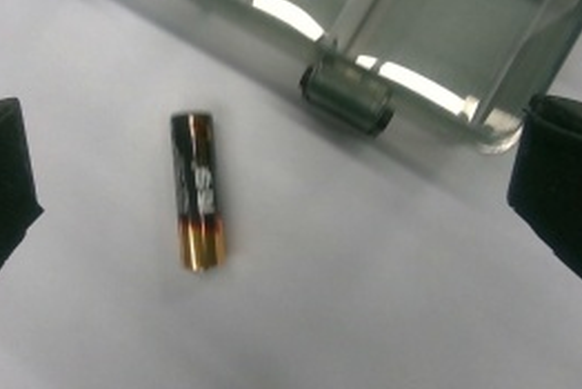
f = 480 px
**Question:** open gripper how much for the battery? (Unit: m) Format: JSON
**Answer:** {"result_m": 0.013}

**Question:** What does the battery measure lengthwise? (Unit: m) Format: JSON
**Answer:** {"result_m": 0.049}

